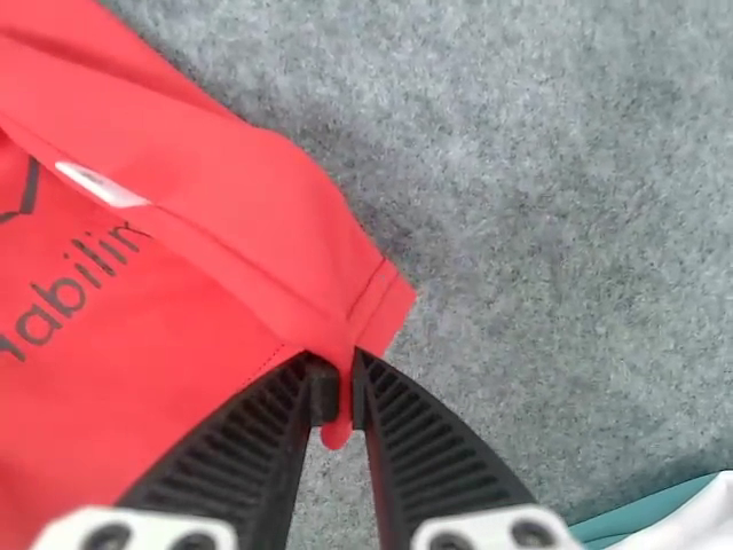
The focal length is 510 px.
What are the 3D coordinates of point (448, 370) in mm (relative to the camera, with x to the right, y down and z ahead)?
(29, 39, 212)

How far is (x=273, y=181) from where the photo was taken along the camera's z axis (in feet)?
0.485

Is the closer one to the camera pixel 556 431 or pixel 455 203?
pixel 455 203

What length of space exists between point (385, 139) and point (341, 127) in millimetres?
16

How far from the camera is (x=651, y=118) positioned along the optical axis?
196 mm

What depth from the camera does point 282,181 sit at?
5.83 inches

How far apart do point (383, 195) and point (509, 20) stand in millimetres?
75

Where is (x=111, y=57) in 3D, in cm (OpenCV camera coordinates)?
(-8.1, -6.6, 15.7)

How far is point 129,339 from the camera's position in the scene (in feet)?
0.572

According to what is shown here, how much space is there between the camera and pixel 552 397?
0.221 metres

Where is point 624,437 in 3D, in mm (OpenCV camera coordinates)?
(110, 72, 231)

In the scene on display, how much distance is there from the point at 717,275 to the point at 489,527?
197 millimetres

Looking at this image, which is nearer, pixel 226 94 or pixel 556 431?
pixel 226 94

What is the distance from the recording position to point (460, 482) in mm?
87

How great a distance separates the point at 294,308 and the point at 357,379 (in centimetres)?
3.1

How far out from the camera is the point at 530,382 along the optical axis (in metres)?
0.218

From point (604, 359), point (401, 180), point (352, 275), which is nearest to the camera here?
point (352, 275)

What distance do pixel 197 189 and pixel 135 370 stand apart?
0.229ft

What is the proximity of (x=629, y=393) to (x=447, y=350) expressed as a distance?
86 mm

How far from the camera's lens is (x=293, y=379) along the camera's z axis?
12.1 centimetres

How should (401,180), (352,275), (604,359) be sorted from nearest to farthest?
(352,275), (401,180), (604,359)

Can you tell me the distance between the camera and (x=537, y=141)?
0.634ft

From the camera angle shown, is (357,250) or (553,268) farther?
(553,268)
